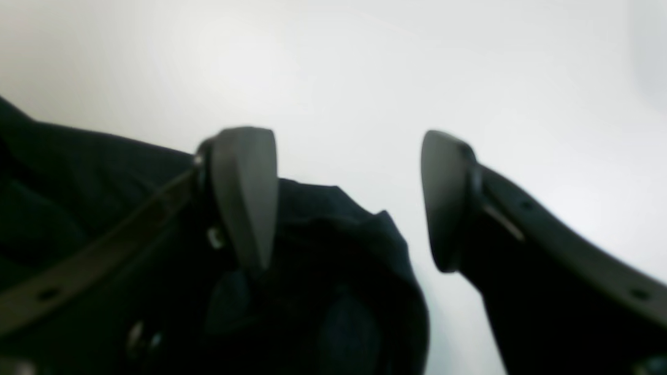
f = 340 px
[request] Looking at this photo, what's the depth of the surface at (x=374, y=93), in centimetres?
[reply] 18.4 centimetres
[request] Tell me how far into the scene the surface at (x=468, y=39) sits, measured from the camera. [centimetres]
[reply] 18.9 centimetres
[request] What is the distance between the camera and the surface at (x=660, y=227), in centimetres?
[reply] 16.0 centimetres
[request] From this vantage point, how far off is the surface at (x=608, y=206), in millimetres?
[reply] 164 millimetres
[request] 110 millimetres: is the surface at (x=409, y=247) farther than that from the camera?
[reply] yes
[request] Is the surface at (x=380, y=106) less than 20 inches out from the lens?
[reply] yes
